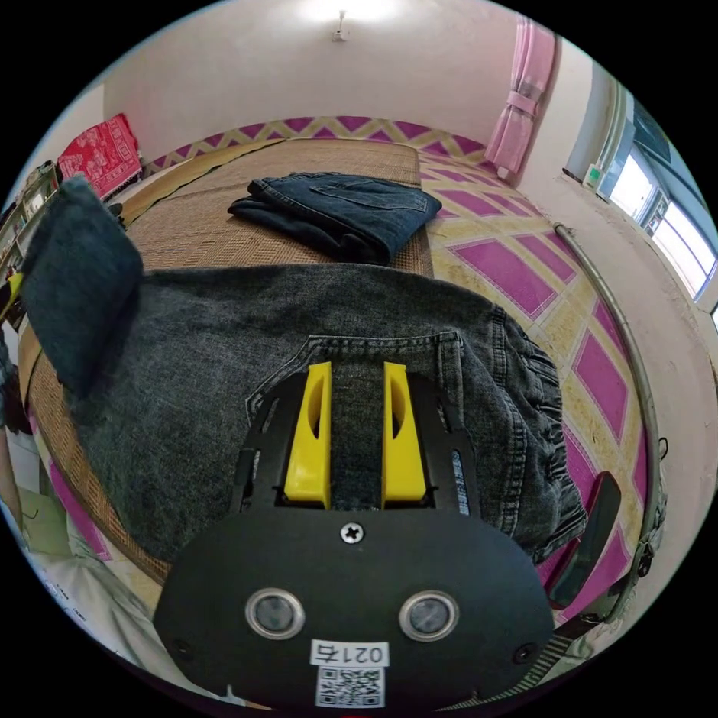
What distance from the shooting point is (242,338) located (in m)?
0.211

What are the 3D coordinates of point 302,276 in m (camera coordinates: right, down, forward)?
(-0.068, -0.098, 0.243)

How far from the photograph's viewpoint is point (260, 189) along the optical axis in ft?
1.138

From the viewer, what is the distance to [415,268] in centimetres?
32.2

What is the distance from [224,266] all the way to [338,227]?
0.193 metres

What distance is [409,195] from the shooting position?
1.280ft

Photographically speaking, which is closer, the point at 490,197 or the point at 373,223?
the point at 373,223

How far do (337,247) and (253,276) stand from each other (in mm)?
125

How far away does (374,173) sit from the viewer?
61.7 cm

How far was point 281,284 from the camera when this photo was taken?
24.0 centimetres

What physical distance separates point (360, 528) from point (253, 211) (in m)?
0.499

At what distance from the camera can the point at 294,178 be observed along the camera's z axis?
0.396 meters

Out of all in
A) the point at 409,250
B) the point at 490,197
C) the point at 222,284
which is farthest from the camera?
the point at 490,197

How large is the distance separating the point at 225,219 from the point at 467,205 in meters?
0.709

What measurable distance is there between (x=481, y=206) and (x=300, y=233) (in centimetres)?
66.7

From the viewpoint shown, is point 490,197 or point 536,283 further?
point 490,197

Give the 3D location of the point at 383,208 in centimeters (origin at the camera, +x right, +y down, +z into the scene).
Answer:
(4.2, -26.6, 32.8)

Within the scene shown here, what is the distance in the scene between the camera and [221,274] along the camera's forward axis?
24.8cm

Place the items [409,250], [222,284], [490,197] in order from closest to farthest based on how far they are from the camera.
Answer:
[222,284]
[409,250]
[490,197]

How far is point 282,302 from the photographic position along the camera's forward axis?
0.230 metres

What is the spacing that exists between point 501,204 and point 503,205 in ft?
0.047

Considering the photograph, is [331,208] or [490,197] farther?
[490,197]

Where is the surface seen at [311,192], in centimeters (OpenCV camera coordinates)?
(-9.2, -32.2, 34.4)
